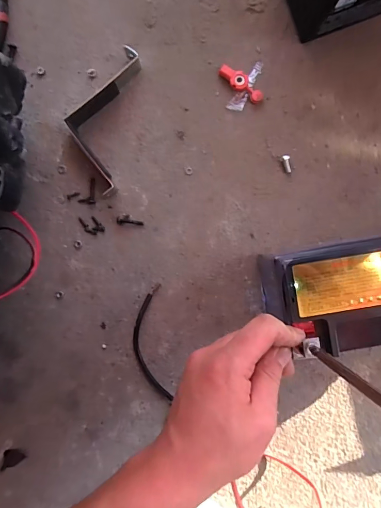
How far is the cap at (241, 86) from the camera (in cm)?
34.3
